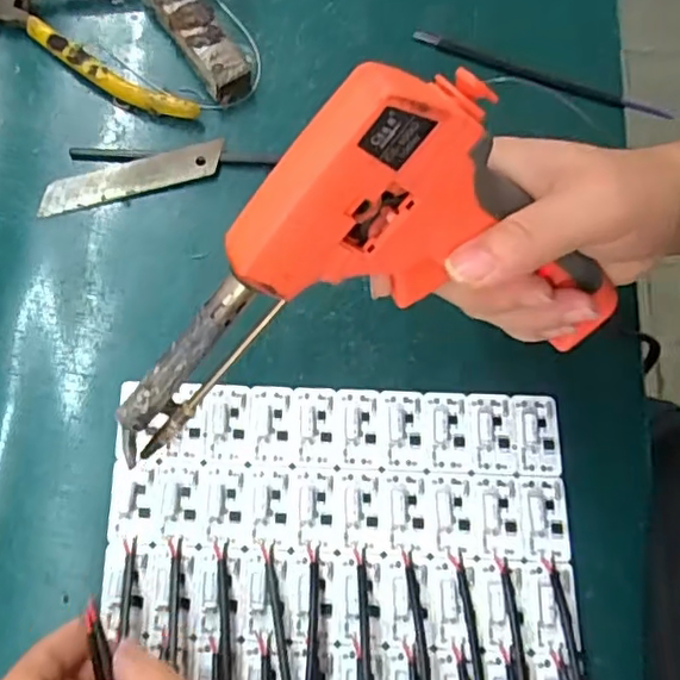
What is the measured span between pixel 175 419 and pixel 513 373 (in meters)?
0.158

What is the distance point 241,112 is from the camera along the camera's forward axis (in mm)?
362

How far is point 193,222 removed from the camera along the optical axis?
344 millimetres

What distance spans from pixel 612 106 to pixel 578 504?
0.669 ft

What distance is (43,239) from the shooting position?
0.332 m

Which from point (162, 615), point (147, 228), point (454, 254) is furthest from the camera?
point (147, 228)

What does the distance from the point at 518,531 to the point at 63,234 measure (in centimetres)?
25.0

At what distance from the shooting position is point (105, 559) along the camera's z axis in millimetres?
304

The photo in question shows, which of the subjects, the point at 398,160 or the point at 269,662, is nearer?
the point at 398,160

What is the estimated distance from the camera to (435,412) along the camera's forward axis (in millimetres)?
337

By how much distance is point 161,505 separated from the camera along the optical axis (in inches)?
12.33

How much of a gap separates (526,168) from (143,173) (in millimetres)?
185

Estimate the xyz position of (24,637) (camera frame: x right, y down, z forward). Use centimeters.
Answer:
(-13.2, 12.3, 29.5)

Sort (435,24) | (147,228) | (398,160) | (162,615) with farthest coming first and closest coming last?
(435,24) > (147,228) > (162,615) > (398,160)

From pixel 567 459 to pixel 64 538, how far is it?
0.737 feet

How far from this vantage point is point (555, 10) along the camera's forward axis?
0.406m

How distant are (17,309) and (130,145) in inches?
3.95

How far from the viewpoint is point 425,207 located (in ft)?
0.793

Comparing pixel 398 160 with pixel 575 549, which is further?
pixel 575 549

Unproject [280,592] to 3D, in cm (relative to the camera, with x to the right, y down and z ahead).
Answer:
(-2.6, 10.6, 31.3)

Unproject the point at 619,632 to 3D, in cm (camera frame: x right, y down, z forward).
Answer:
(11.4, 12.0, 32.7)

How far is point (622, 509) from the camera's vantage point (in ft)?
1.106
